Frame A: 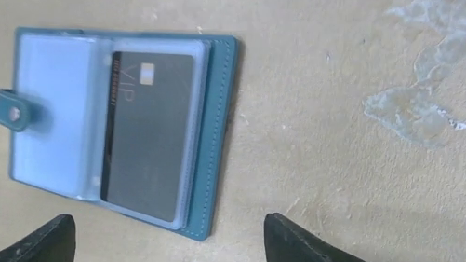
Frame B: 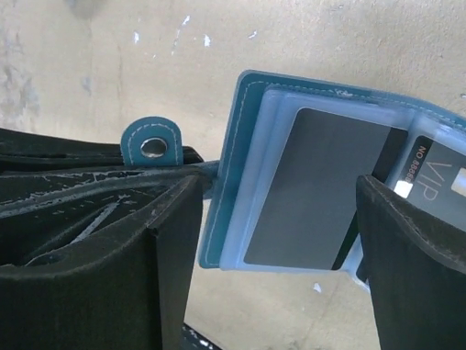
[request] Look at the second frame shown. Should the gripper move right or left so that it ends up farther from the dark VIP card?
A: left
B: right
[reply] A: left
